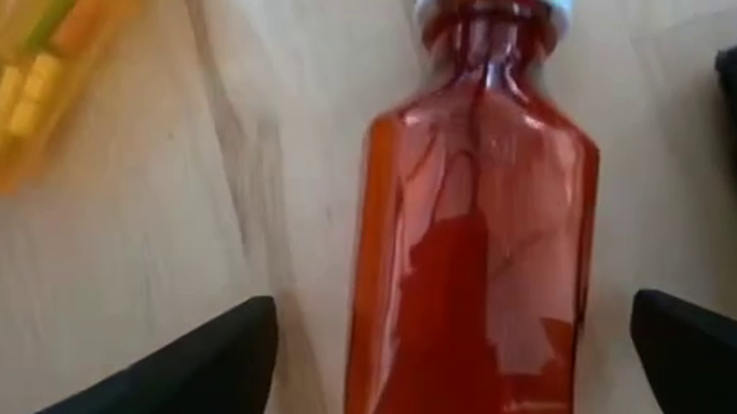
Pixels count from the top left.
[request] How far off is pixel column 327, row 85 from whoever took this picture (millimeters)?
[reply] 114 mm
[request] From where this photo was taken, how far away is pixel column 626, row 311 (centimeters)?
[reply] 10.0 cm
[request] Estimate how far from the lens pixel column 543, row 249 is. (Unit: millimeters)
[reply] 80 mm
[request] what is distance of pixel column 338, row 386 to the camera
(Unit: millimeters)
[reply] 105 mm
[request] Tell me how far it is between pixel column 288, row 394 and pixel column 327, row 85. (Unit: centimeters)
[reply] 6.2 cm
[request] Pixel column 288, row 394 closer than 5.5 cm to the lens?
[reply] no
